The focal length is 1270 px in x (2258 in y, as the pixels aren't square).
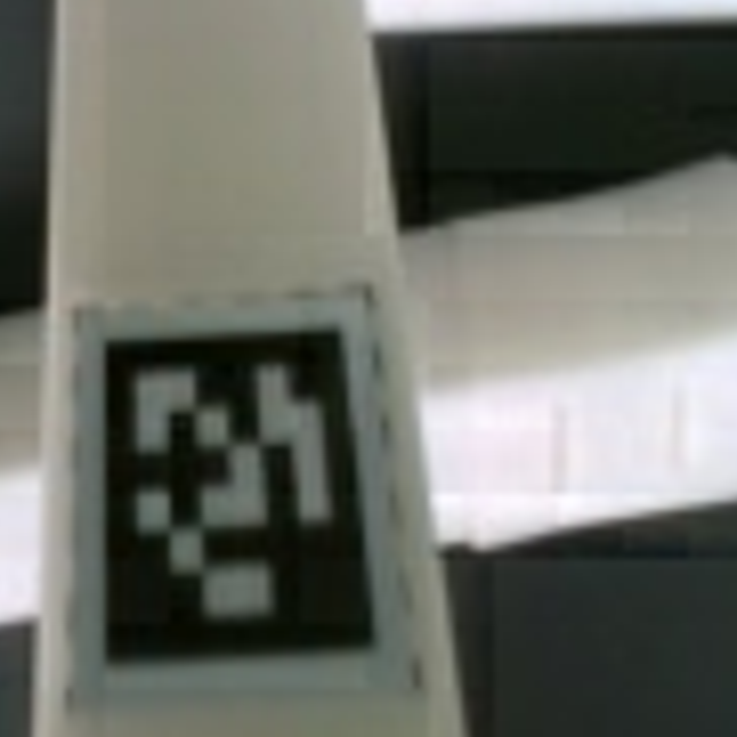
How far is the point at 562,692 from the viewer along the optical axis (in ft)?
0.98

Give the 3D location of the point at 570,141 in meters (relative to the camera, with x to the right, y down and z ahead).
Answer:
(0.037, -0.023, 0.250)

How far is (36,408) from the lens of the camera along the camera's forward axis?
236 mm

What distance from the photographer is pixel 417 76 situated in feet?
0.80

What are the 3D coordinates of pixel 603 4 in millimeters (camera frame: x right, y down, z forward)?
(35, -31, 208)

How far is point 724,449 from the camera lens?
23.8 cm

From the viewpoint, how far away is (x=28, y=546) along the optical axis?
9.11 inches

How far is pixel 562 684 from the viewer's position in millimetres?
297

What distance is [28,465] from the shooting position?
0.750 ft

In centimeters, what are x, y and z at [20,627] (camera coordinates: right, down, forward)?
(-7.9, 3.3, 28.2)

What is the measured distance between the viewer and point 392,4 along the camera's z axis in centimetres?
20.3

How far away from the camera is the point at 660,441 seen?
0.777ft
